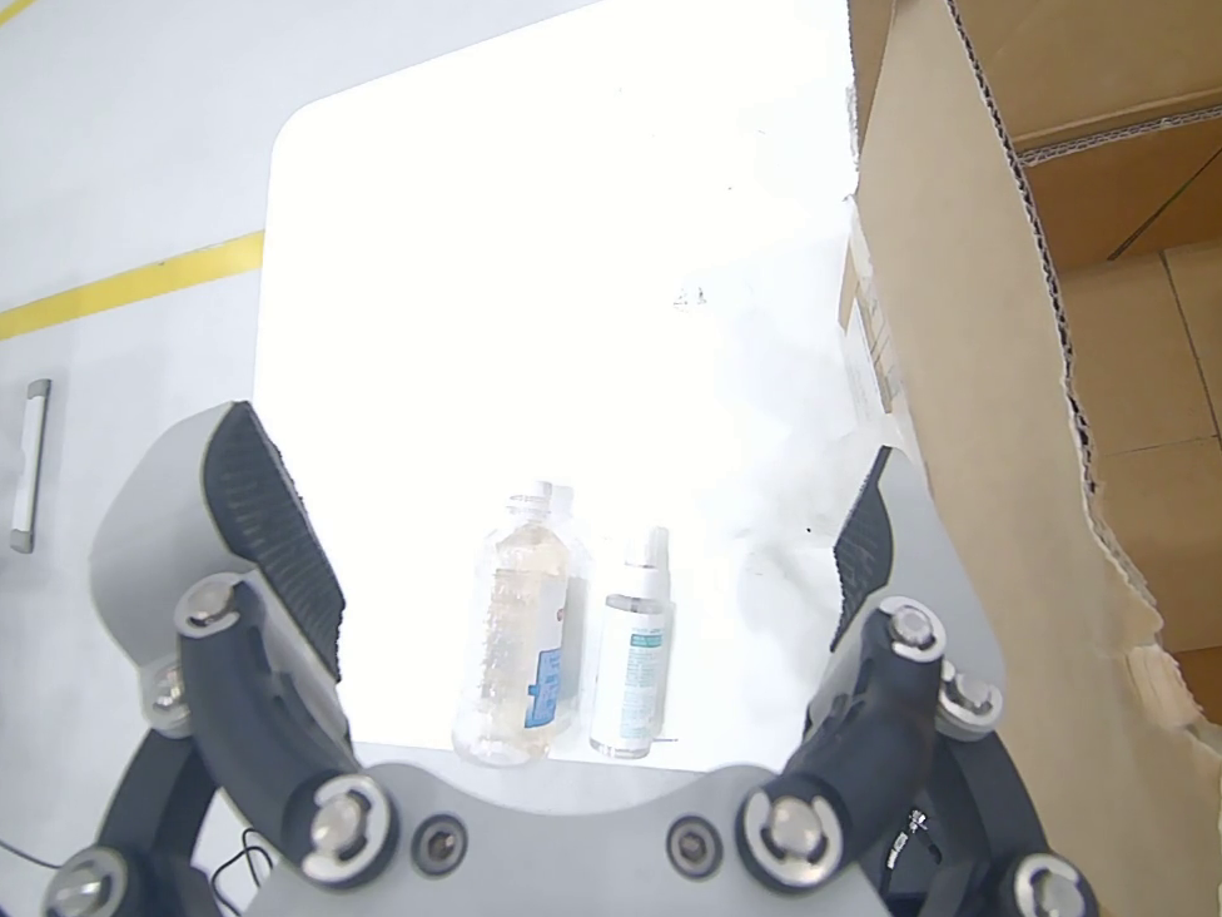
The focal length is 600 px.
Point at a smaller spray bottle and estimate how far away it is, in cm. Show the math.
Pixel: (639, 660)
Endpoints: (621, 758), (645, 530)
Size in pixels = √((645 − 621)² + (758 − 530)²) = 229 px
Real size ≈ 13.9 cm
Distance from the camera = focal length × real size / size in pixels = 600 × 13.9 / 229 = 36.4 cm
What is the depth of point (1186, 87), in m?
0.203
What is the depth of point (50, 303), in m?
1.655
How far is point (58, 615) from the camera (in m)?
1.466
